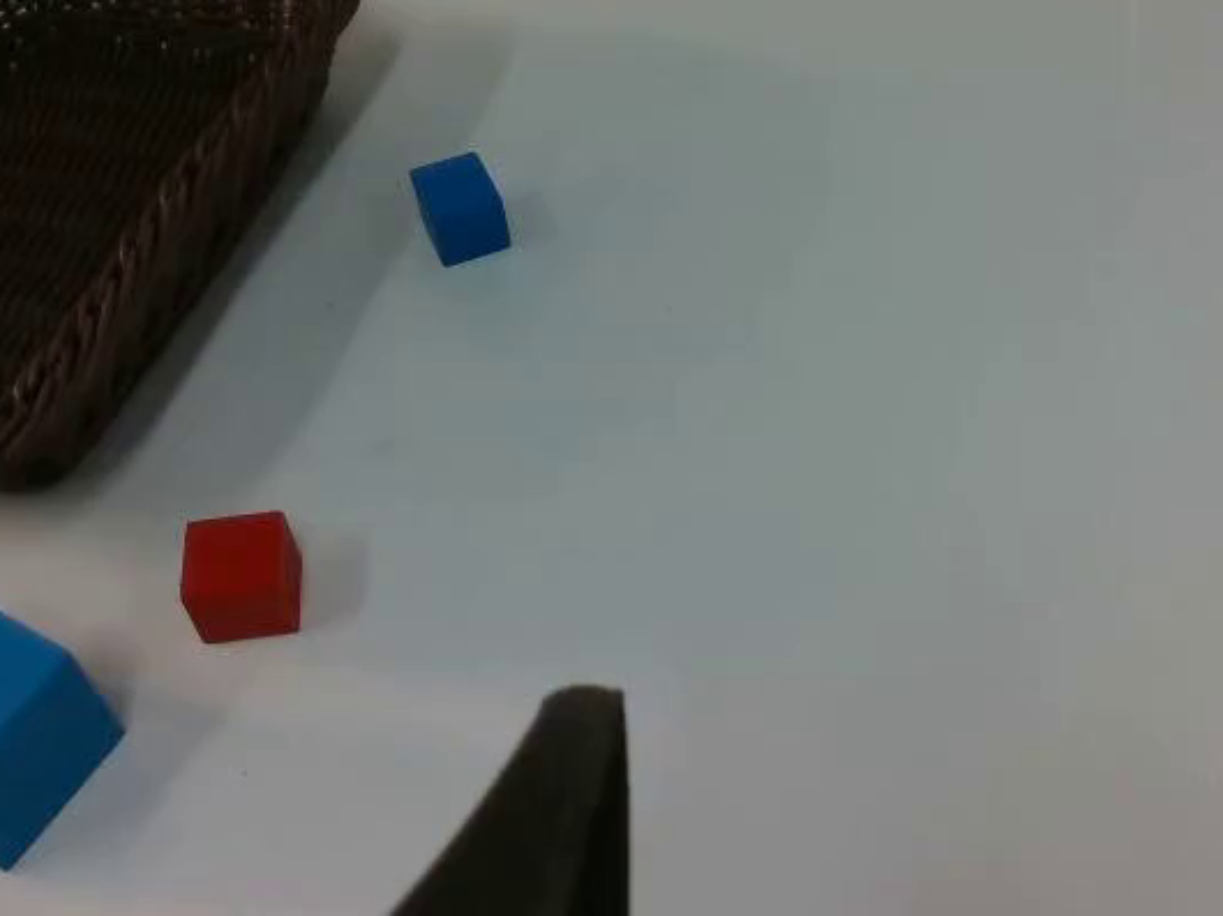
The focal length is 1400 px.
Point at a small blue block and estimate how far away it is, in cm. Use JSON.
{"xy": [460, 208], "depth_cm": 53.2}
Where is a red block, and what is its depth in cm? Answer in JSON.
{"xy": [245, 575], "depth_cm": 42.5}
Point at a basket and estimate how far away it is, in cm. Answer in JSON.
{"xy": [162, 201], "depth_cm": 48.9}
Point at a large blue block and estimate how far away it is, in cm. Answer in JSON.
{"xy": [19, 727], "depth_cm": 37.8}
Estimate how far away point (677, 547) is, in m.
0.462
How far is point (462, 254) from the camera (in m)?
0.549
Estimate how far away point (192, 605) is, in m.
0.425
